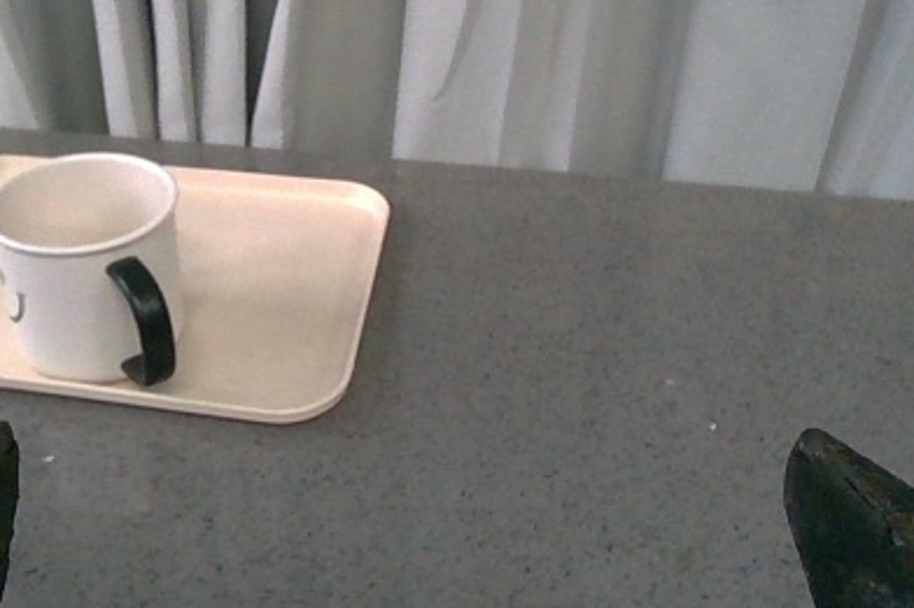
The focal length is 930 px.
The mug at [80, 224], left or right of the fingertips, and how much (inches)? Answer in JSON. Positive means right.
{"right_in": -5.7}

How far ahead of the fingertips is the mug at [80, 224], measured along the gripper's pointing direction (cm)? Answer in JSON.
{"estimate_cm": 36.7}

